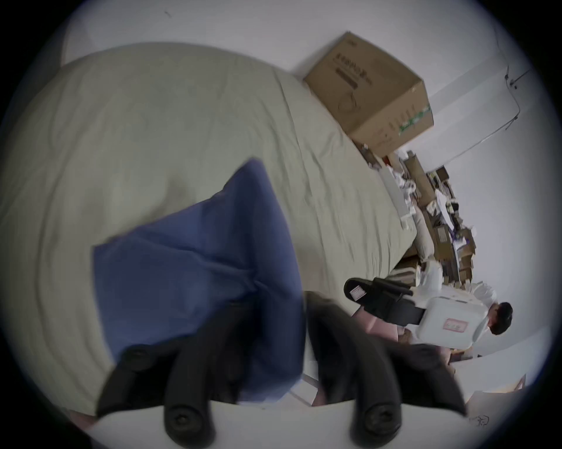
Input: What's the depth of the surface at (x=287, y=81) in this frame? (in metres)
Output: Roughly 0.613m from the viewpoint.
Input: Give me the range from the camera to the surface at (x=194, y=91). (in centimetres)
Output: Looks like 27.2cm.
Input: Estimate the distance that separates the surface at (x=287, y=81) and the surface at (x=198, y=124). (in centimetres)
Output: 65.9cm
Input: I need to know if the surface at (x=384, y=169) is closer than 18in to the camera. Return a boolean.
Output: False
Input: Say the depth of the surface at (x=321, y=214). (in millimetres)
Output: 340mm from the camera.
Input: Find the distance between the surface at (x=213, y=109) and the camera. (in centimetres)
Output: 28.2cm.
